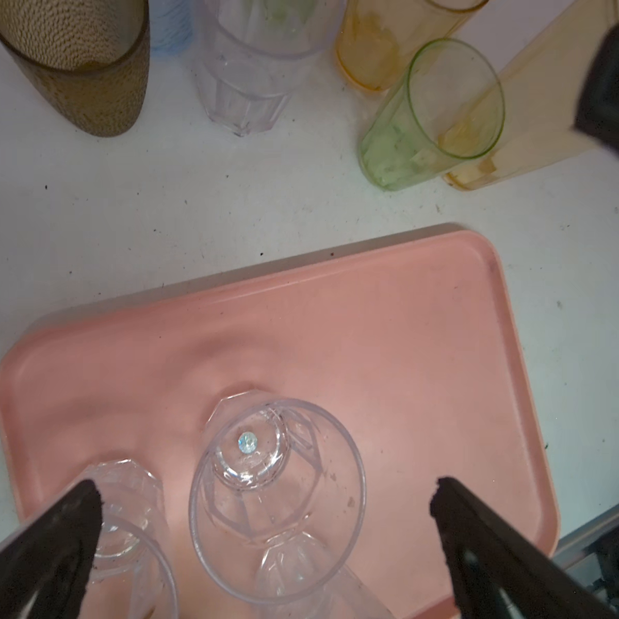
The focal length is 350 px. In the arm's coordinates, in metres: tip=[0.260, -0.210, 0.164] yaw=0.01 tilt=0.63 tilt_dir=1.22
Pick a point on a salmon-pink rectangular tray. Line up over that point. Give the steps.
Salmon-pink rectangular tray: at (379, 334)
Spot straight below the gripper: (208, 410)
Offset right in the picture ≈ 0.133 m
Offset up in the picture ≈ 0.049 m
Picture right, in the arm's axes = (cos(yaw), sin(yaw)) = (cos(0.01), sin(0.01)) = (1.000, 0.010)
Picture up, in the arm's axes = (-sin(yaw), cos(yaw)) = (-0.010, 1.000)
Move = offset right × picture right + offset up × picture up = 0.133 × (1.000, 0.010) + 0.049 × (-0.010, 1.000) = (0.133, 0.050) m
New position = tip + move = (0.260, -0.210) + (0.133, 0.050) = (0.393, -0.160) m
Length of the move = √(0.133² + 0.050²) = 0.142 m
Lined up to begin with (within 0.02 m)? 0.142 ≥ 0.02, so no
